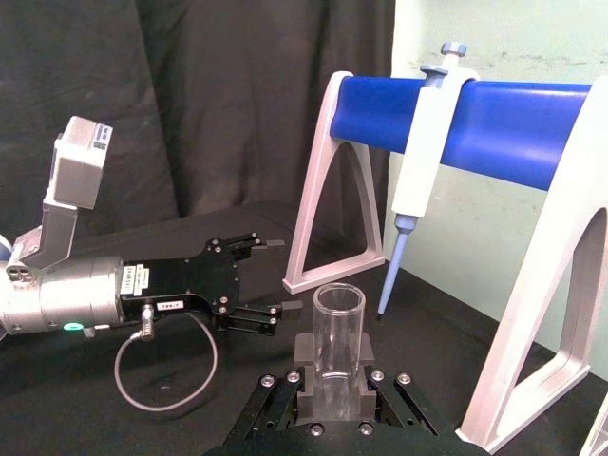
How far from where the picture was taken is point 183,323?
0.439 m

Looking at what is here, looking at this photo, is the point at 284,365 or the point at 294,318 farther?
the point at 284,365

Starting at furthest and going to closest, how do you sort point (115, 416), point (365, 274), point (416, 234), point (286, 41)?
point (416, 234) → point (286, 41) → point (365, 274) → point (115, 416)

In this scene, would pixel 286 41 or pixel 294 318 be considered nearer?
pixel 294 318

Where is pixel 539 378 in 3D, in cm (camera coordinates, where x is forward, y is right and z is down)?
(34.6, 22.0, 14.0)

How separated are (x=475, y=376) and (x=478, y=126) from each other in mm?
243

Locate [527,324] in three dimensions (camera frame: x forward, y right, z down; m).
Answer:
(0.251, 0.152, 0.065)

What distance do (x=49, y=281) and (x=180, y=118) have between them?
464 mm

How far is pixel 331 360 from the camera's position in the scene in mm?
140

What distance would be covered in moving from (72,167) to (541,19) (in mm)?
688

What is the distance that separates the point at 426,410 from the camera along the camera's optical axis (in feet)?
0.414

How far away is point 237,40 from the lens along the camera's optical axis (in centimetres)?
67.9

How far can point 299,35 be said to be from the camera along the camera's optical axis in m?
0.719

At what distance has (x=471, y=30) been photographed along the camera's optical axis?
668 mm

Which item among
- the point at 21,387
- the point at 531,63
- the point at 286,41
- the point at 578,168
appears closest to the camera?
the point at 578,168

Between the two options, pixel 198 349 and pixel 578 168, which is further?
pixel 198 349

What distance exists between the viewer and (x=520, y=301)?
25.4cm

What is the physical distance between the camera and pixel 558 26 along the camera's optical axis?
562 mm

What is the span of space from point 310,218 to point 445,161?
0.201 meters

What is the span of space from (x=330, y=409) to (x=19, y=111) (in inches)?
25.32

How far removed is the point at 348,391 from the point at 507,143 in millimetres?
220

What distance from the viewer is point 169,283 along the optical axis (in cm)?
31.4

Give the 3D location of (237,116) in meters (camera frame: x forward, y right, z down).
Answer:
(0.727, -0.127, -0.219)
